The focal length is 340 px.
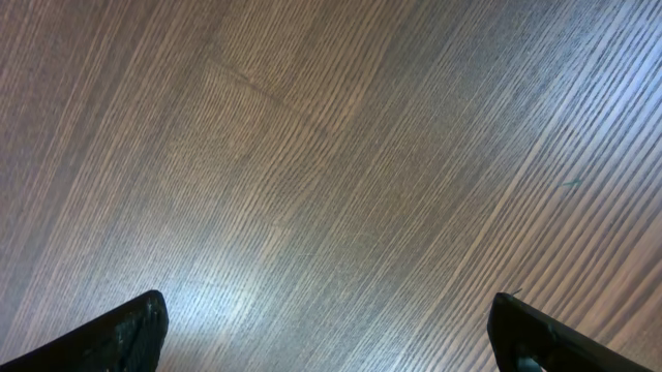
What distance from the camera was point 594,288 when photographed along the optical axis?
247 millimetres

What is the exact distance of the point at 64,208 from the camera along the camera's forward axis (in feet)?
0.78

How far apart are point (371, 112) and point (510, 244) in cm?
13.9

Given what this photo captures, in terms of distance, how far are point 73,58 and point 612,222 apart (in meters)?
0.39

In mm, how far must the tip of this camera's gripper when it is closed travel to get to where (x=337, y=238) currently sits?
146

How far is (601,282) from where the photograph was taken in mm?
246

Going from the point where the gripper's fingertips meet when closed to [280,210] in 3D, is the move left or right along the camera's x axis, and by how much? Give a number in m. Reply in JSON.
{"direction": "left", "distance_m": 0.033}

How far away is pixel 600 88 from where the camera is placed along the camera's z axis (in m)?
0.23

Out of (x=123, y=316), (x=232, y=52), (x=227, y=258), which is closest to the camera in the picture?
(x=123, y=316)

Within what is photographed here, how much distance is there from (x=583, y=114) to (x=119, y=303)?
0.36 metres

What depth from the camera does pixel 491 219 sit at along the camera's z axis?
23.9cm

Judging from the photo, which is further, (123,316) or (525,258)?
(525,258)

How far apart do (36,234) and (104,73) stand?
0.13 meters

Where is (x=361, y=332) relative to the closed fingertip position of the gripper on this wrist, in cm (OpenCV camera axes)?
(2.6, 7.6, 15.7)

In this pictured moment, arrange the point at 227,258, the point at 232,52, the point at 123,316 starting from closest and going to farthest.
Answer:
the point at 123,316
the point at 232,52
the point at 227,258

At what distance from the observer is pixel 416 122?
0.750ft

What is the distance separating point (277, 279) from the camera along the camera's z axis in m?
0.24

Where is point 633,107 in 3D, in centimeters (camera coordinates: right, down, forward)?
(20.9, -5.3, 22.7)

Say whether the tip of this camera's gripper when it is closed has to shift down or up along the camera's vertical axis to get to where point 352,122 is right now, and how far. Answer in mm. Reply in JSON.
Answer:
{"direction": "up", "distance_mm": 77}

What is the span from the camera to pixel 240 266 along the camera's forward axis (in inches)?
9.58

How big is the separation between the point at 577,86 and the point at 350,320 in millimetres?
229

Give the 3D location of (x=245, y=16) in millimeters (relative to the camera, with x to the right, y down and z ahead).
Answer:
(-54, -111, 218)

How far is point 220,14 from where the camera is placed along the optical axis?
0.22 m

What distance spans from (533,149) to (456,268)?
0.326ft

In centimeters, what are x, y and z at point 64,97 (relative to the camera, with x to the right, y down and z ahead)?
(-17.9, -6.0, 22.5)

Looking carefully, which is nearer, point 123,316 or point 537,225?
point 123,316
